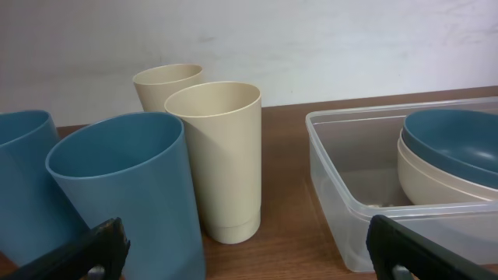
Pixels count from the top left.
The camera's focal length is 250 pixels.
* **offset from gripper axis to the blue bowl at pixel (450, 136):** 10.9 inches to the right and 3.0 inches down
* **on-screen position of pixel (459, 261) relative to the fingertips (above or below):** below
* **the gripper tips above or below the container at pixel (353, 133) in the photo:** below
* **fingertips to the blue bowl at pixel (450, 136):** 14.9 inches
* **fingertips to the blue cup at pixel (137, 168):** 3.9 inches
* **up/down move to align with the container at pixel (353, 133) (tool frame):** 3.0 inches down
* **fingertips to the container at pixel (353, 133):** 12.1 inches
